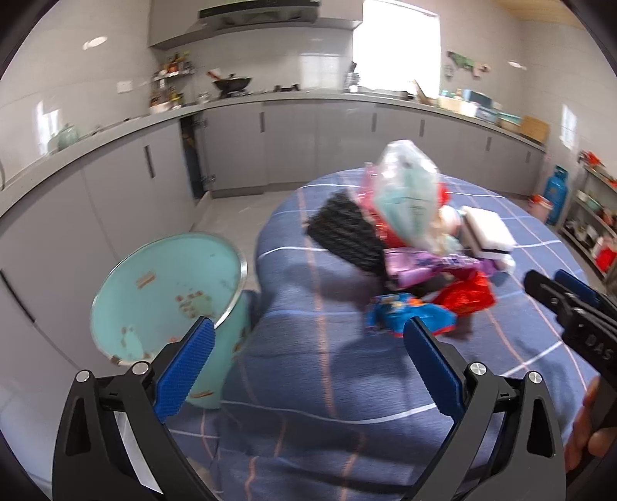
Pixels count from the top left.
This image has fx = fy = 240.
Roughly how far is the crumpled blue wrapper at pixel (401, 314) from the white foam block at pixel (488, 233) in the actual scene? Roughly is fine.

about 17cm

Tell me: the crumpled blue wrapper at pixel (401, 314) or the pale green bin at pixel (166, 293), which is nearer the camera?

the crumpled blue wrapper

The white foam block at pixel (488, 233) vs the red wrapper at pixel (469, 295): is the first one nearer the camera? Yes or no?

no

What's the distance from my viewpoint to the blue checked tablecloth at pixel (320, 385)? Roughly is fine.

about 15cm

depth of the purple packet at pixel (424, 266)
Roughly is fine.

about 16cm

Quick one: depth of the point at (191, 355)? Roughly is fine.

about 8cm

